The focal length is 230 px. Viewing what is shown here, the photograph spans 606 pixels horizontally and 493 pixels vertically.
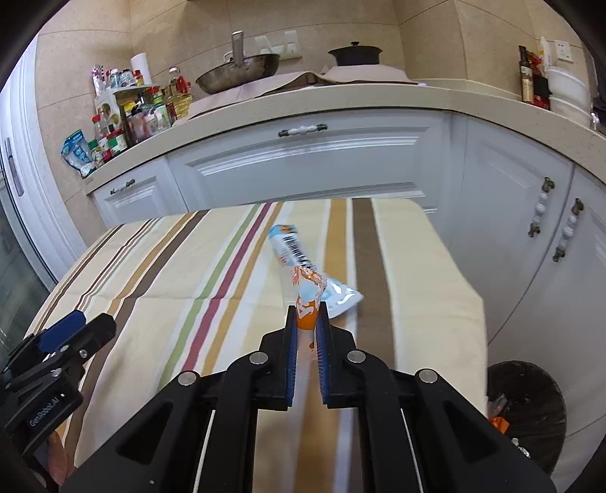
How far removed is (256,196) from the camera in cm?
60.9

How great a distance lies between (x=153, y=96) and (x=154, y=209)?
542 millimetres

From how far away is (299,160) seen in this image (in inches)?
21.66

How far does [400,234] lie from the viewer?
0.254 metres

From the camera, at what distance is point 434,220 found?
2.184ft

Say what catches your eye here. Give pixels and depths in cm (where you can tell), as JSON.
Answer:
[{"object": "striped tablecloth", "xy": [159, 273], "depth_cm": 27.0}, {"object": "blue-and-white snack bag", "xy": [303, 261]}, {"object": "orange-and-clear plastic wrapper", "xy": [306, 300]}, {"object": "black trash bin", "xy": [530, 410]}]

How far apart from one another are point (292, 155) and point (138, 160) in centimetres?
45.6

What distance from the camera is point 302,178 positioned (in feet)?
1.897

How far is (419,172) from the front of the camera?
57.0 cm

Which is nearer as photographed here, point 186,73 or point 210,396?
point 210,396

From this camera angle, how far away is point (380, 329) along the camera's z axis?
0.165m

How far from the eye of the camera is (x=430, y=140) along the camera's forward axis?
506 millimetres

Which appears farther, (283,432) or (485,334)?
(485,334)

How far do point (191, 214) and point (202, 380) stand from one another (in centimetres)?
40.3

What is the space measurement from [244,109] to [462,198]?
0.611m

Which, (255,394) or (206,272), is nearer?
(255,394)

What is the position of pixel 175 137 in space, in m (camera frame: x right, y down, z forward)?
(-0.339, -0.306, 0.477)

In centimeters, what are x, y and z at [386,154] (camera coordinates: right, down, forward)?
(21.0, -26.3, 54.0)
